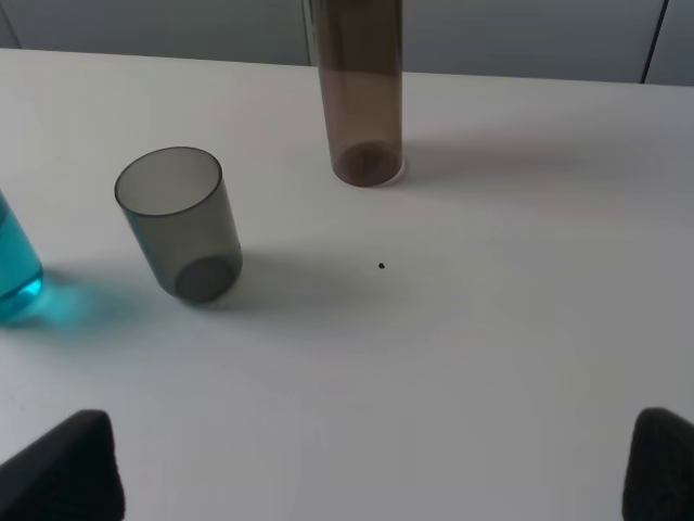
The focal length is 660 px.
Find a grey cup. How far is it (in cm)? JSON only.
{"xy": [183, 223], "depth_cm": 36.8}
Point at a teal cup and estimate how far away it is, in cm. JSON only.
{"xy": [12, 272], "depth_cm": 40.9}
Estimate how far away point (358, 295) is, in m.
0.414
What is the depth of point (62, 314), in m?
0.417
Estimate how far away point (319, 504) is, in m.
0.319
